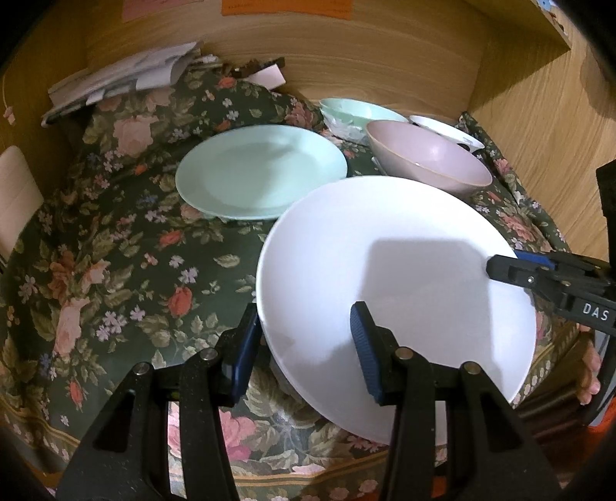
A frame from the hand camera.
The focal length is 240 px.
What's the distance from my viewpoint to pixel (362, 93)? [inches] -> 14 in.
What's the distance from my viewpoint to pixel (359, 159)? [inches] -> 11 in.
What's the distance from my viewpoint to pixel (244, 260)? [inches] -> 7 in.
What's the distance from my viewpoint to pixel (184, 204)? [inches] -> 8 in.
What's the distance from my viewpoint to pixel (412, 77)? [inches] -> 13 in.
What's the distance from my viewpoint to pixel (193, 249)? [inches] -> 7 in.
